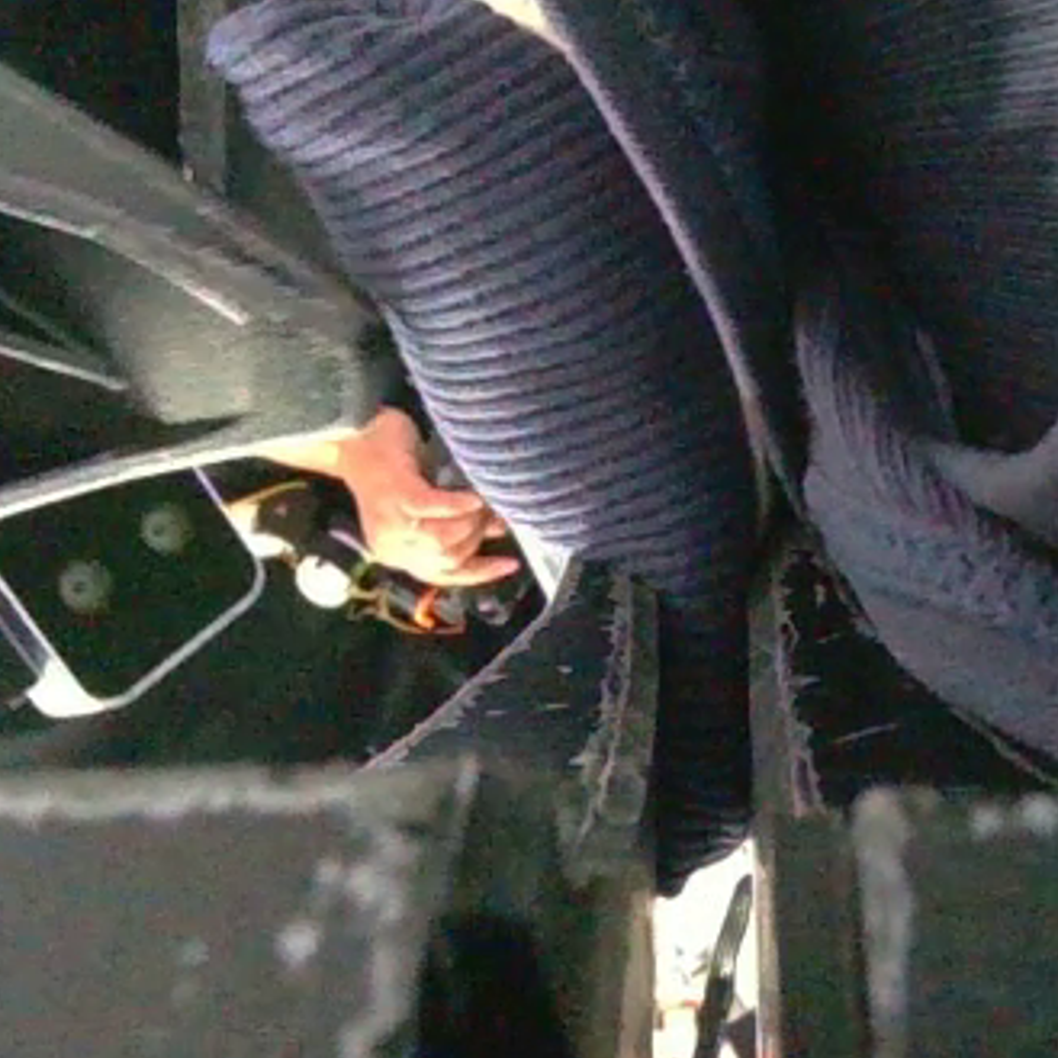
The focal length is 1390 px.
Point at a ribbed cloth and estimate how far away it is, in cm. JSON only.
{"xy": [432, 123], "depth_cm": 11.0}
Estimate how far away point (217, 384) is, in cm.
13.2
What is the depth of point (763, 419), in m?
0.117
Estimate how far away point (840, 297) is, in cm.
12.0
